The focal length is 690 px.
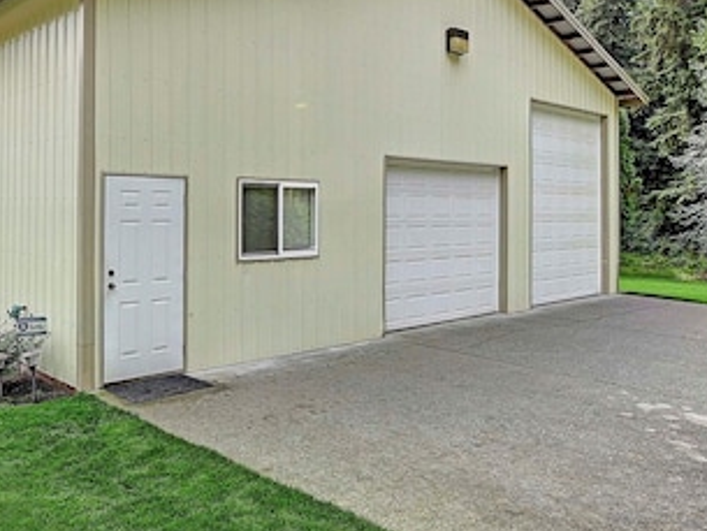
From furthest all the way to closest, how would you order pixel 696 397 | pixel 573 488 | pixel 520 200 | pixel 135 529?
1. pixel 520 200
2. pixel 696 397
3. pixel 573 488
4. pixel 135 529

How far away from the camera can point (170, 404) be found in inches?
226

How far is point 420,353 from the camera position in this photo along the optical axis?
7996 mm

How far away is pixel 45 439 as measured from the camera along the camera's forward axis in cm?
485

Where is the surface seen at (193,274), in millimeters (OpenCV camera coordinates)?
(-1586, 85, 6695)

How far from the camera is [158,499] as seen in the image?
3936 mm

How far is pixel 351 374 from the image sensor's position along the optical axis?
694cm

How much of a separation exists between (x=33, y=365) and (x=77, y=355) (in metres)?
0.43

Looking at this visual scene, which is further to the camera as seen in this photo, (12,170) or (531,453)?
(12,170)

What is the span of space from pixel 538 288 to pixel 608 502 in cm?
793

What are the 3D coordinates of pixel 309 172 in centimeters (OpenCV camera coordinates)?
(-52, -106, 781)

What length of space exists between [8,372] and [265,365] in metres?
2.48

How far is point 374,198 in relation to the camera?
28.4 ft

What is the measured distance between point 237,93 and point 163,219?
1580 mm

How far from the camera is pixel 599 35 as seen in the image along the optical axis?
2493 centimetres

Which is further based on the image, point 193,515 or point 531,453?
point 531,453

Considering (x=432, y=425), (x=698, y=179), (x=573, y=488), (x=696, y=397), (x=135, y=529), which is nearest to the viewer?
(x=135, y=529)

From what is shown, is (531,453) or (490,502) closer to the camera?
(490,502)

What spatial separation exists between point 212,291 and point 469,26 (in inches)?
231

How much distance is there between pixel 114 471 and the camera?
4.32 meters

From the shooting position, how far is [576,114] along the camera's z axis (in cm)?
1281

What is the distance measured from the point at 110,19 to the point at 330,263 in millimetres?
3634

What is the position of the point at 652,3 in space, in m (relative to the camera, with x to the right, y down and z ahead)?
(9.63, -8.57, 23.15)
